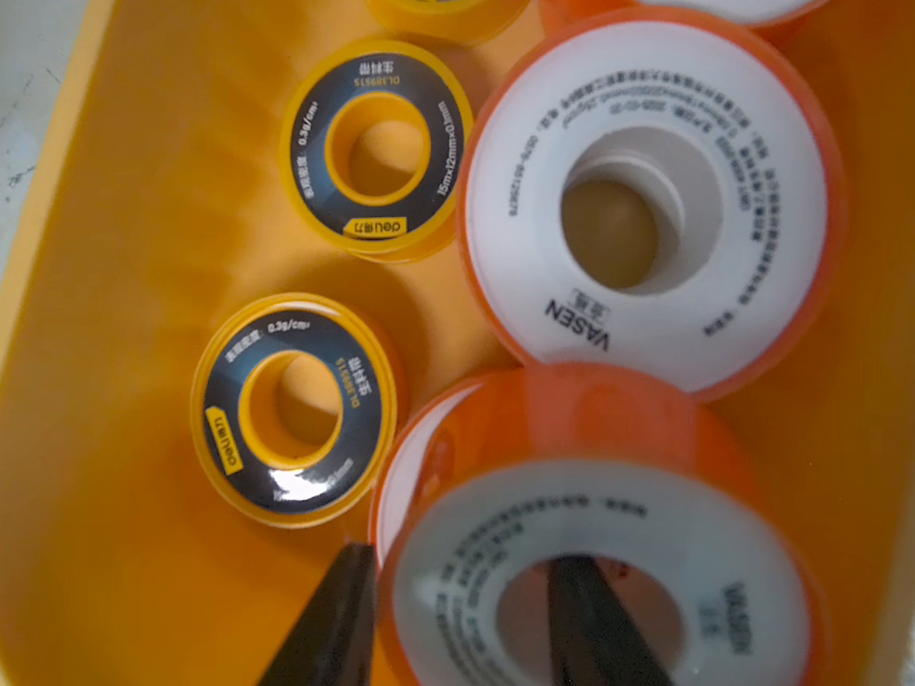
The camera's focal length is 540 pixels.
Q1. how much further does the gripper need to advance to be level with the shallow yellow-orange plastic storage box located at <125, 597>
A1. About 1.1cm, forward only.

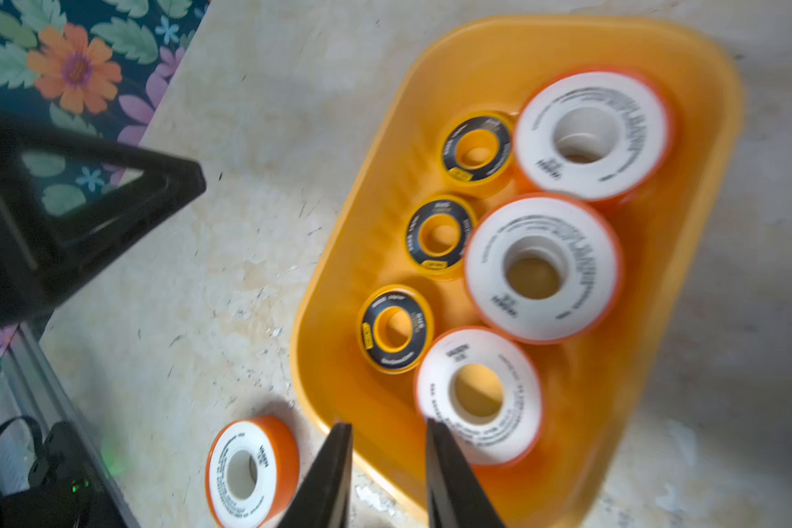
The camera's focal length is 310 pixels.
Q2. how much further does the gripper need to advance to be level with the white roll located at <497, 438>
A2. About 3.6cm, forward only.

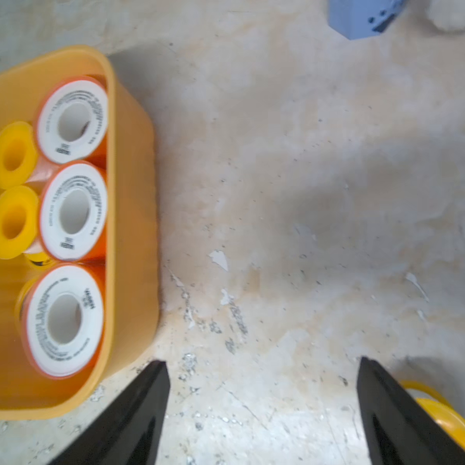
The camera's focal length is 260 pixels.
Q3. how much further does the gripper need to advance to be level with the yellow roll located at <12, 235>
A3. About 12.7cm, forward only.

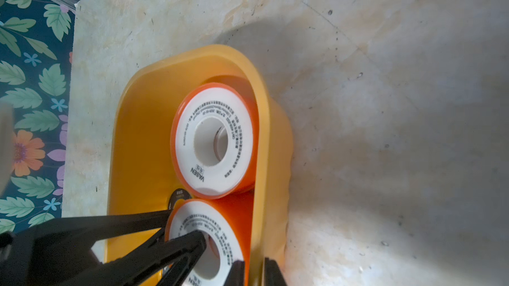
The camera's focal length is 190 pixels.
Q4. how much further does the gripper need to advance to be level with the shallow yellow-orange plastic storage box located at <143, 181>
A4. About 9.7cm, forward only.

